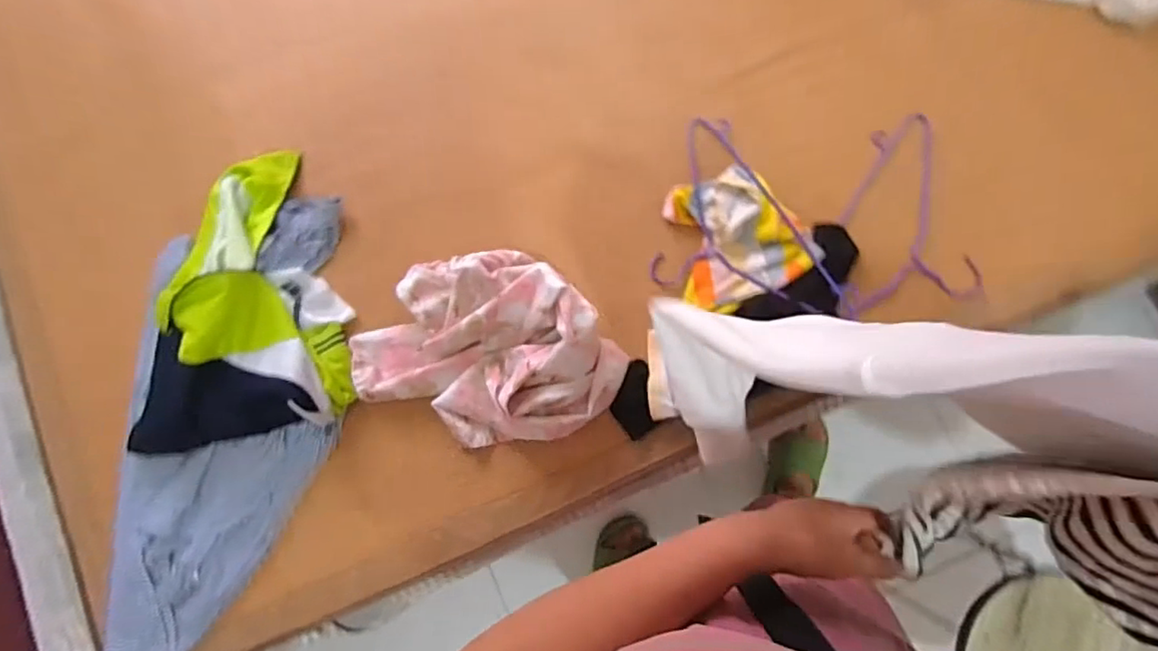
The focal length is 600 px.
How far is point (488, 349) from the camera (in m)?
0.799
